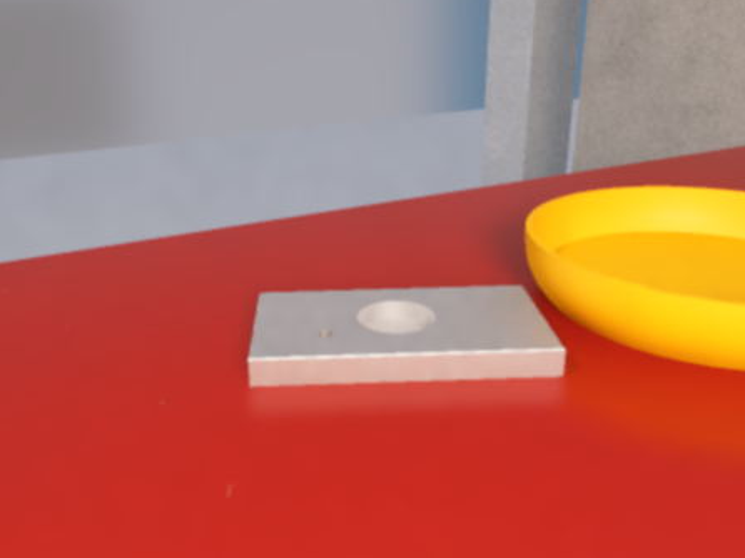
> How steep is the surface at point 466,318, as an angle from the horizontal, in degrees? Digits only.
0
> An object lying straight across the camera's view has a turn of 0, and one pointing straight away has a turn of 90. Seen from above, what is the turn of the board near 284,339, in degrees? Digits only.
4
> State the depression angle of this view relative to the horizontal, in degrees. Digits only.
22
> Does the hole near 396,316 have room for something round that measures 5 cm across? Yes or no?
no
